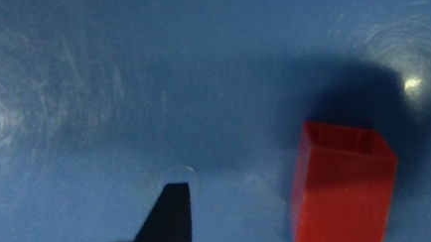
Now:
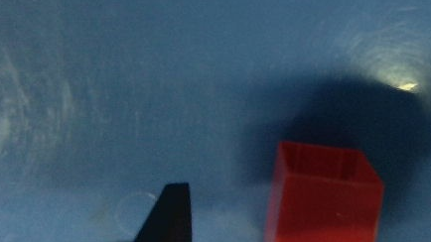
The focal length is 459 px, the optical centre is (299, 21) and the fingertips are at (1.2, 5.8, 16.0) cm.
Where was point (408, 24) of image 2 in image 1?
[420, 16]
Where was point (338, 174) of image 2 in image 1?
[357, 148]
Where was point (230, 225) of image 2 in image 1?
[261, 187]
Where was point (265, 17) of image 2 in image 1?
[289, 8]
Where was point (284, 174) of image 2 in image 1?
[309, 146]
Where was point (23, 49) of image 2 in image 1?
[77, 37]
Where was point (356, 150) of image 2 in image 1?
[372, 129]
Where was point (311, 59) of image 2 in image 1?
[332, 47]
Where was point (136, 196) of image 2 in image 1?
[177, 169]
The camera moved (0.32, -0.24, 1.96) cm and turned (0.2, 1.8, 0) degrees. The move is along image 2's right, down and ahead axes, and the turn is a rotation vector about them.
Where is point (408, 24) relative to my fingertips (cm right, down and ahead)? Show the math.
Same point in image 1: (420, 16)
Lens distortion: small
With the camera's turn undone = (420, 16) rotated by (-0.2, -1.8, 0) degrees = (405, 18)
Parallax in y = 18 − 24 = -6 px, too small to triangulate
Estimated depth ≈ 17.5 cm
Right of the camera = (x − centre x) × depth ÷ focal length = (408 − 299) × 17.5 ÷ 459 = 4.2 cm
Down from the camera = (y − centre y) × depth ÷ focal length = (24 − 21) × 17.5 ÷ 459 = 0.1 cm
Offset = (right, down, depth) − fingertips = (4.2, 0.1, 17.5) − (1.2, 5.8, 16.0) = (3.0, -5.7, 1.5) cm
Would the fingertips close on that exact spot? no
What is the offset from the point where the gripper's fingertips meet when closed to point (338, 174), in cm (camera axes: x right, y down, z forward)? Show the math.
Same point in image 1: (357, 148)
Lens distortion: small
With the camera's turn undone = (357, 148) rotated by (-0.2, -1.8, 0) degrees = (342, 149)
Parallax in y = 149 − 174 = -25 px
Pixels from centre = 149 − 21 = 128 px
Depth = (focal length × move down − pixels from centre × move ahead) ÷ parallax = (459 × (-0.24) − 128 × 1.96) ÷ (-25) = (-110.16 − 250.88) ÷ (-25) = -361.04 ÷ (-25) = 14.4 cm
Right of the camera = (x − centre x) × depth ÷ focal length = (338 − 299) × 14.4 ÷ 459 = 1.2 cm
Down from the camera = (y − centre y) × depth ÷ focal length = (174 − 21) × 14.4 ÷ 459 = 4.8 cm
Offset = (right, down, depth) − fingertips = (1.2, 4.8, 14.4) − (1.2, 5.8, 16.0) = (0.0, -1.0, -1.6) cm
Would the fingertips close on that exact spot? maybe
